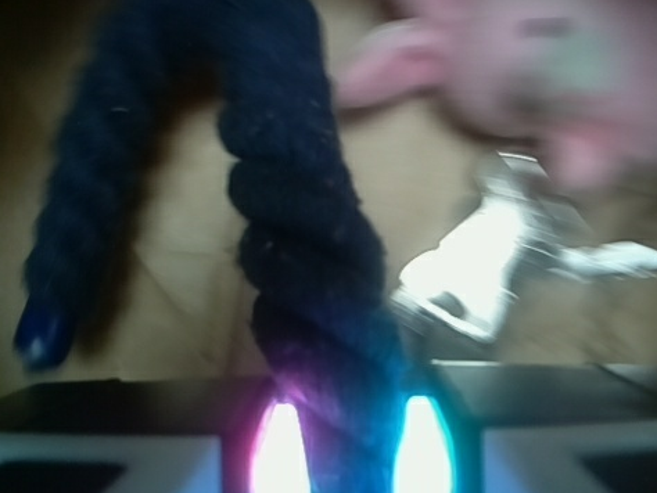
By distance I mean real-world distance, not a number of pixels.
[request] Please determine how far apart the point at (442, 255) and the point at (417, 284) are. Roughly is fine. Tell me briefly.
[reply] Straight line: 12 mm.
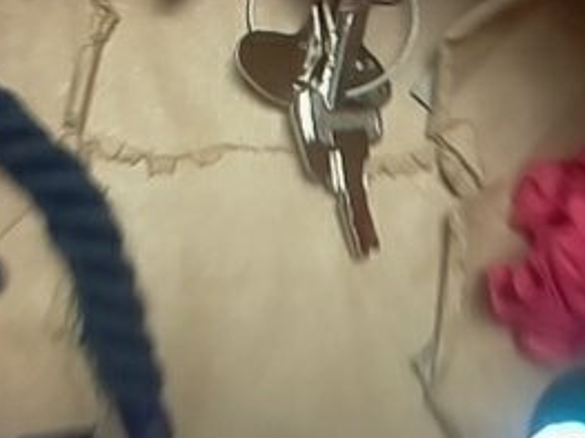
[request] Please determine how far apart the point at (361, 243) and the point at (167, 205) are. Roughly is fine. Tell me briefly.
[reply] Straight line: 57 mm.
